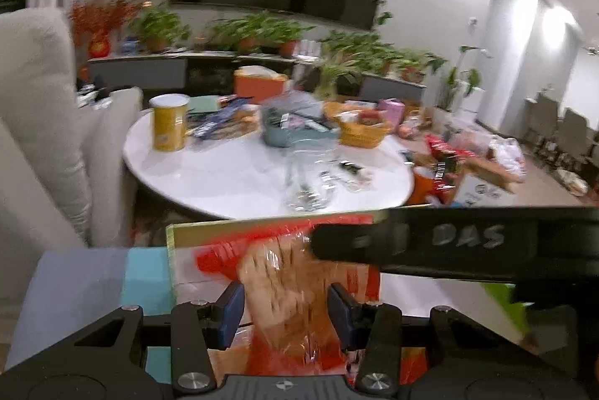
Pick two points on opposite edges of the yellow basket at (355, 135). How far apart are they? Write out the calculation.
True size ≈ 16.8 cm
Opposite edges: (327, 117), (383, 140)
Size in the image = √((383 - 327)² + (140 - 117)²) = 61 px
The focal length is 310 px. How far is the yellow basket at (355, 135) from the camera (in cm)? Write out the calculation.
Depth = focal length · true size / size in the image = 310 · 16.8 / 61 = 85.4 cm
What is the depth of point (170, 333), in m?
0.089
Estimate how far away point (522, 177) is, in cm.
222.3
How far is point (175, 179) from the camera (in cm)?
58.2
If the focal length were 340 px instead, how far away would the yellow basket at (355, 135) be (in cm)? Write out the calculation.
Depth = focal length · true size / size in the image = 340 · 16.8 / 61 = 93.6 cm
